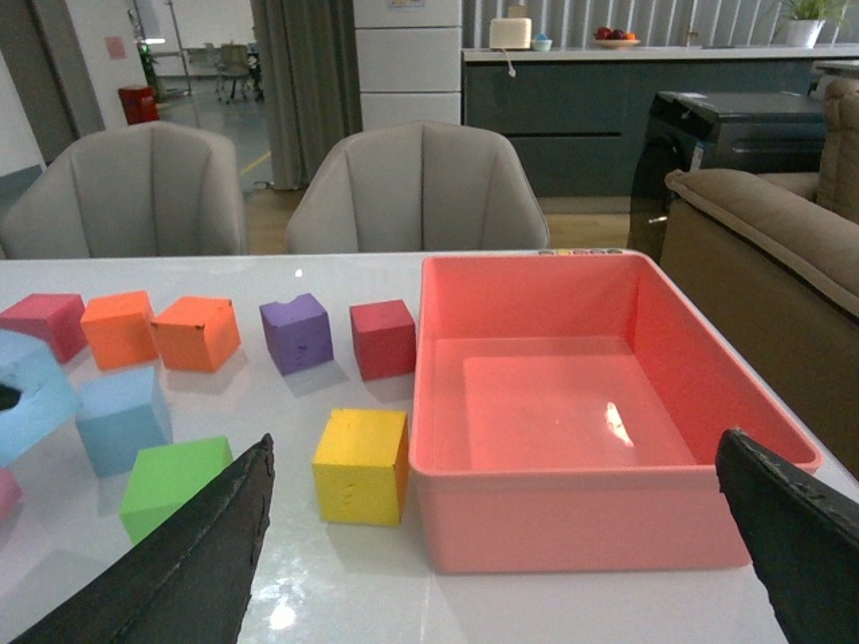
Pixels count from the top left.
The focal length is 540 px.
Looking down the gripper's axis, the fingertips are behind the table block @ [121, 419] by 26.2 cm.
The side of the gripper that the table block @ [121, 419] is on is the left.
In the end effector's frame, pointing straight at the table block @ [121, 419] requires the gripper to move down.
